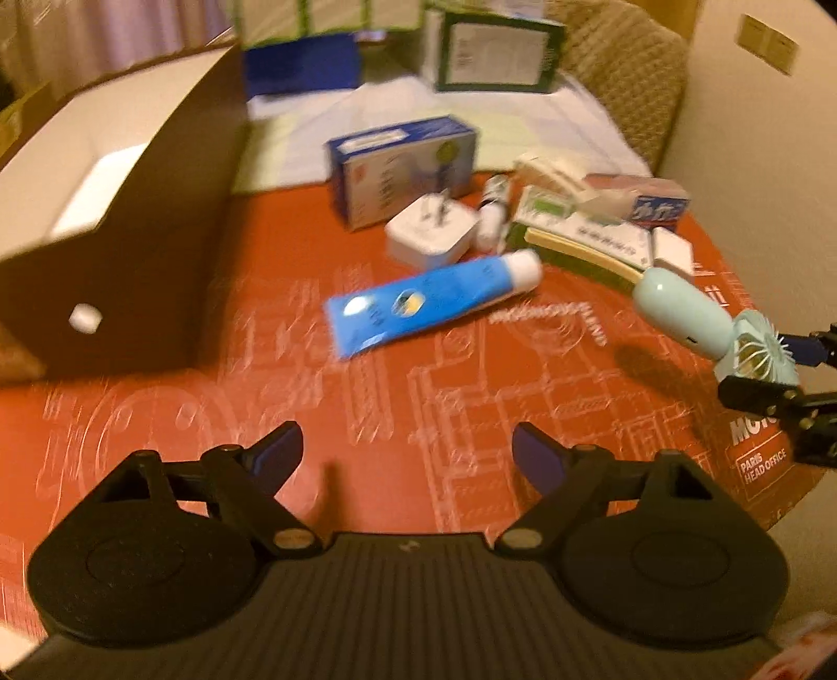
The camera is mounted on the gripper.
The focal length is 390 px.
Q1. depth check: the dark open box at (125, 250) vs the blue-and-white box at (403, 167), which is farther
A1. blue-and-white box

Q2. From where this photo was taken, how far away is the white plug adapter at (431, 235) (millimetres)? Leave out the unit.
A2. 258

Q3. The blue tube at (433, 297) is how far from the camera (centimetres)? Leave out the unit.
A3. 24.7

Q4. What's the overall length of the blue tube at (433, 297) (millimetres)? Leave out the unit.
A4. 143

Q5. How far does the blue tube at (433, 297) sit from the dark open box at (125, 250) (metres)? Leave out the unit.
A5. 0.180

